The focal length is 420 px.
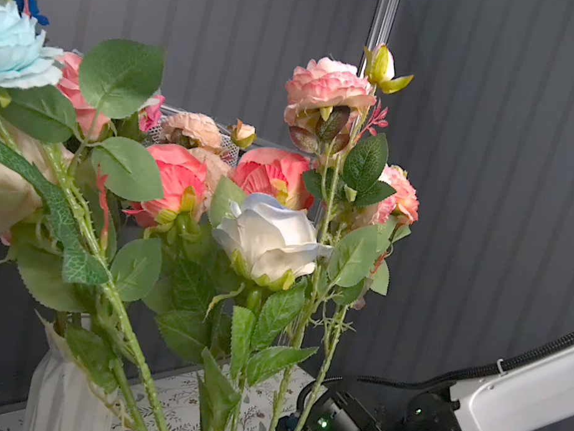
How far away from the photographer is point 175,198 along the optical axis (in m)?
0.36

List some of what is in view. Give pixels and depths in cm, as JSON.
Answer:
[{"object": "white vase", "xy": [55, 420], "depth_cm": 42.4}]

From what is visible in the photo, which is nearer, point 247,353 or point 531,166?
point 247,353

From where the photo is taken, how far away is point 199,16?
0.72 metres

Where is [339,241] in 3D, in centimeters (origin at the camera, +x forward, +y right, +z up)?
(33.9, 4.5, -2.1)

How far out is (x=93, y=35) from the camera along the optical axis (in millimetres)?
632

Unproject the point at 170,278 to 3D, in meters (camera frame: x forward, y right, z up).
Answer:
(0.377, -0.098, -0.053)

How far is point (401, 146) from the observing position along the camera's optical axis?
94.1 cm

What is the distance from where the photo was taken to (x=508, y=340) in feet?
2.42

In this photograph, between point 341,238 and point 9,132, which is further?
point 341,238

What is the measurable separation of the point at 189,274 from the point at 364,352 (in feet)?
2.33

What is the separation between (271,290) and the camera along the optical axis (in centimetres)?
29.7

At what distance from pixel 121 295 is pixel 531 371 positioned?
0.37 metres

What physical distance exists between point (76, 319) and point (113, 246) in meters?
0.06

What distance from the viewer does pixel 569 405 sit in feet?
1.18

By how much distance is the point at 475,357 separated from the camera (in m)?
0.78

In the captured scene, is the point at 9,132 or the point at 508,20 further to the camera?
the point at 508,20

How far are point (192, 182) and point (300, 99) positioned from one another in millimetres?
112
